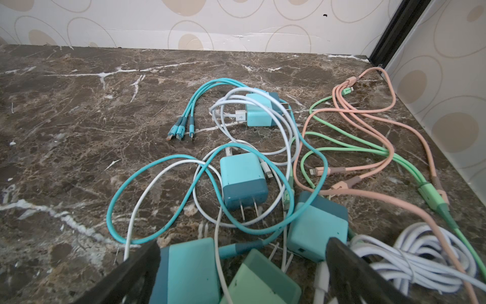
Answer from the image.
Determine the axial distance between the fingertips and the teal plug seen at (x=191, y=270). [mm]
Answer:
9
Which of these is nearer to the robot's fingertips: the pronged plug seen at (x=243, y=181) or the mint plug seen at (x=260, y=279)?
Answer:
mint plug
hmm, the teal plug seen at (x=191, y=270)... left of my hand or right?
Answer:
left
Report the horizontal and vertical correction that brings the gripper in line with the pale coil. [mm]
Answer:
151 to the right, 51 down
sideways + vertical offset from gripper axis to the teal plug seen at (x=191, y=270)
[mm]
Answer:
36 to the left, 36 down
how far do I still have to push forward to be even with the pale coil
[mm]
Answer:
31
